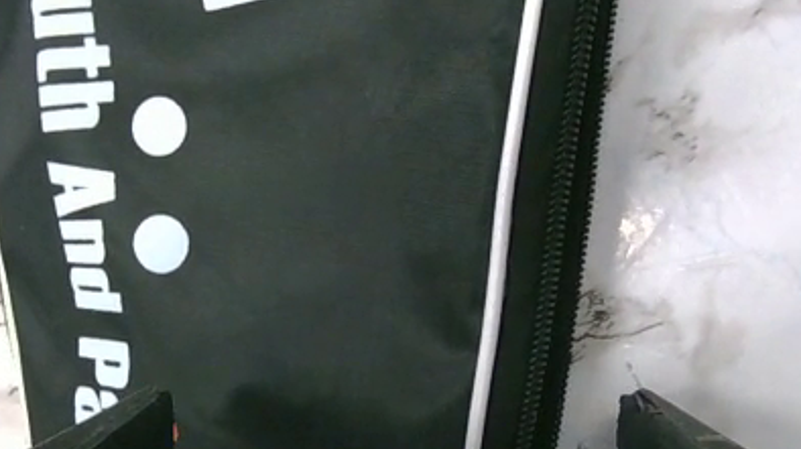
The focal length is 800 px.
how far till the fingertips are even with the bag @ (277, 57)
About 5.5 centimetres

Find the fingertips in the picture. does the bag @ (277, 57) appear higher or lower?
Higher

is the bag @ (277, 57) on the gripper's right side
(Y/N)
N

